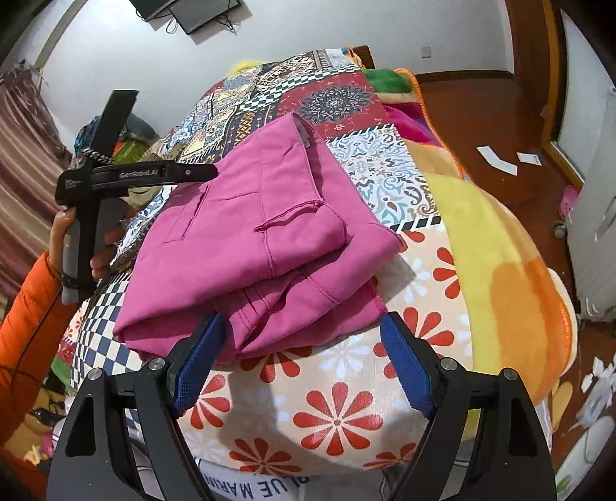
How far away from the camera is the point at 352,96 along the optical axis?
297 mm

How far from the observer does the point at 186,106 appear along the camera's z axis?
4.405ft

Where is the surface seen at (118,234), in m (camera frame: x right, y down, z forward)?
(-0.181, -0.021, 0.182)

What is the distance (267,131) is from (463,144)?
1.099 m

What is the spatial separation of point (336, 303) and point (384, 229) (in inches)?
1.69

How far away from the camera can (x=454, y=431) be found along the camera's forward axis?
40 mm

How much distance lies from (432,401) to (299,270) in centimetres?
8.2

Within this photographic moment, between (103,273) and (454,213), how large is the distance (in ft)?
1.038

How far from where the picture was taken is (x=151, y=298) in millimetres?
108

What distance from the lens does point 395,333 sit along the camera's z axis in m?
0.091

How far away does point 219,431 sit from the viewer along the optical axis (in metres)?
0.099

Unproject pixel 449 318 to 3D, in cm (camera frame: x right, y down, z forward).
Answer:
(7.5, 3.2, 10.1)

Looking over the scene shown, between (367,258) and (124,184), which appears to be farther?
(124,184)

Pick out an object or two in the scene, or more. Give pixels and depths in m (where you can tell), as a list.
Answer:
- yellow-orange blanket (501, 270): 0.107 m
- patterned bedspread (347, 385): 0.102 m
- pink pants (254, 239)

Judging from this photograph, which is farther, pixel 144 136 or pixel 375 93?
pixel 144 136

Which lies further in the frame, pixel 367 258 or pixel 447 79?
pixel 447 79

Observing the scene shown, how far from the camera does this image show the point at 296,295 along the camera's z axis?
11.1cm

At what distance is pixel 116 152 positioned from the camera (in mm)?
1210
